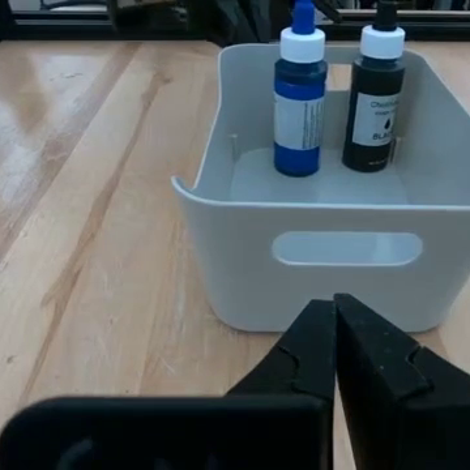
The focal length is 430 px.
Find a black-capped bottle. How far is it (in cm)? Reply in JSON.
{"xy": [377, 71], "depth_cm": 27.1}
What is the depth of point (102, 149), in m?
0.342
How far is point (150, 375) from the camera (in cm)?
18.8
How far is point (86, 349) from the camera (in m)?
0.198
